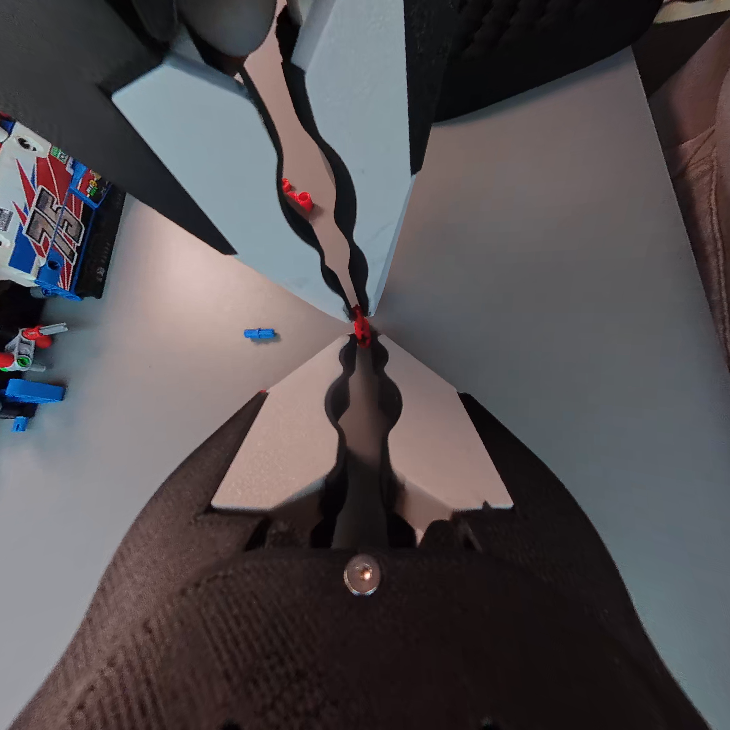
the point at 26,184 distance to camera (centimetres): 16.9
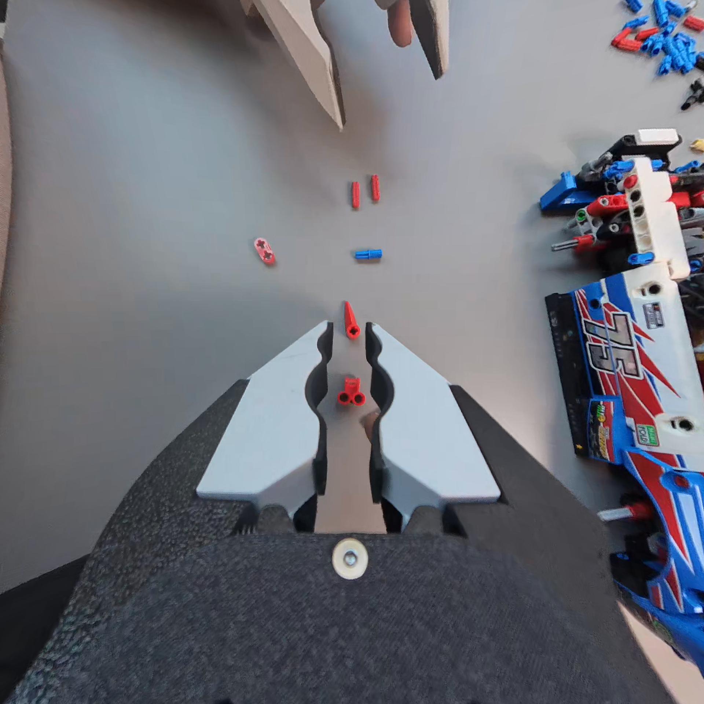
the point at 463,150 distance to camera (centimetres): 19.2
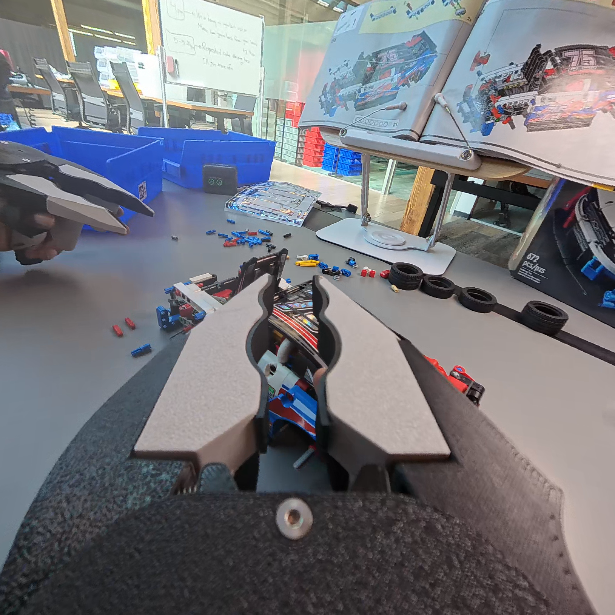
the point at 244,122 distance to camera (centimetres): 368.1
